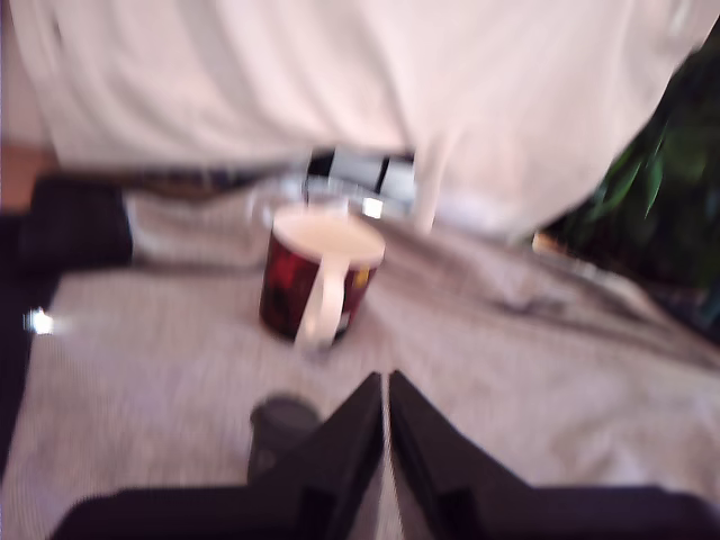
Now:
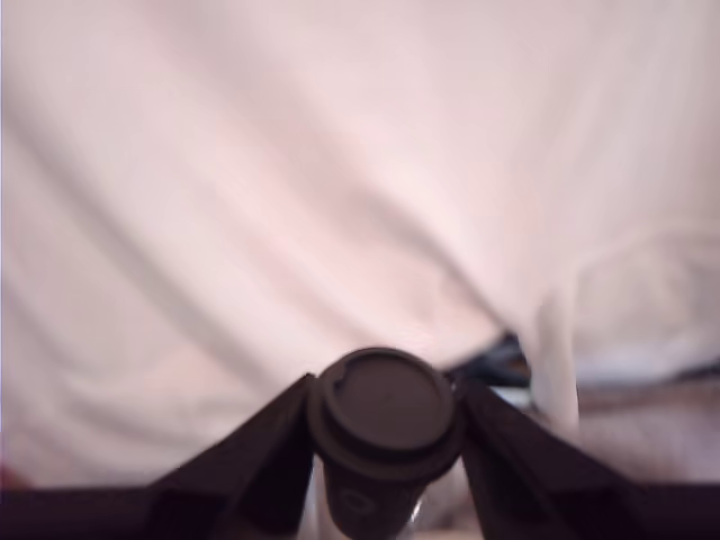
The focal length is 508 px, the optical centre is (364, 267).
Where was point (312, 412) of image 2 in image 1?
on the gripper
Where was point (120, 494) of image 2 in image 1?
on the gripper
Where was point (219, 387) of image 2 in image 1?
[221, 105]
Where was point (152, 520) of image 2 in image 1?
on the gripper
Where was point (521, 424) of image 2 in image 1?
on the gripper
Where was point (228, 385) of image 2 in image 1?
[227, 106]
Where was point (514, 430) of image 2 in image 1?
on the gripper
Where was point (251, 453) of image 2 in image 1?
on the gripper
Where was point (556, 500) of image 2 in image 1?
on the gripper
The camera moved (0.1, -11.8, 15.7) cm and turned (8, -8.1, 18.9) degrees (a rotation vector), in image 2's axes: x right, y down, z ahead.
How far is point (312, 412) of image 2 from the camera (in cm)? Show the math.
Match in image 1: it moves with the camera, so can't triangulate
Depth ≈ 10.6 cm
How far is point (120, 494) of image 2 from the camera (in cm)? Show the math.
Match in image 1: it moves with the camera, so can't triangulate
Depth ≈ 5.9 cm
